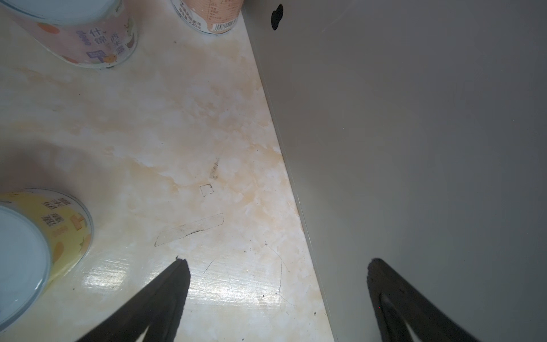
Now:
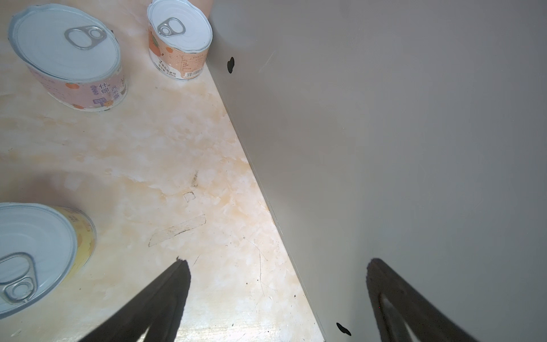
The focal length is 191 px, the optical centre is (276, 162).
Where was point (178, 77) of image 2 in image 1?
[203, 29]
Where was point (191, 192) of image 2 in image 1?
[209, 185]
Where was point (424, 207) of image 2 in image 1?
out of view
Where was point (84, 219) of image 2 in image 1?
[77, 208]
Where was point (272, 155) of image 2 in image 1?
[318, 155]
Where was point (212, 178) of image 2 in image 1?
[235, 169]
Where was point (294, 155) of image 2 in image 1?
[355, 167]
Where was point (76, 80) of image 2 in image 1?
[52, 19]
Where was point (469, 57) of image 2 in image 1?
out of view
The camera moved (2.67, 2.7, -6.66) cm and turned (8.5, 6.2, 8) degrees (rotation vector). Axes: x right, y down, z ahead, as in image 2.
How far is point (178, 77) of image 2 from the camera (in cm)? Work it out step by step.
In image 1: (203, 29)
Lens distortion: small, but non-square pixels can throw off triangulation
Estimated depth ~ 28.1 cm
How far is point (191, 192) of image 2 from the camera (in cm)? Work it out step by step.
In image 1: (209, 185)
Lens distortion: small
With the camera's turn undone = (209, 185) rotated by (-8.5, -6.2, -8) degrees = (188, 228)
Parallax in y = 228 - 192 = 36 px
Pixels from centre = 228 - 162 = 66 px
Depth = (focal length * move down - pixels from centre * move ahead) / parallax = (191 * 2.7 - 66 * (-6.66)) / 36 = (515.7 - (-439.56)) / 36 = 955.26 / 36 = 26.5 cm
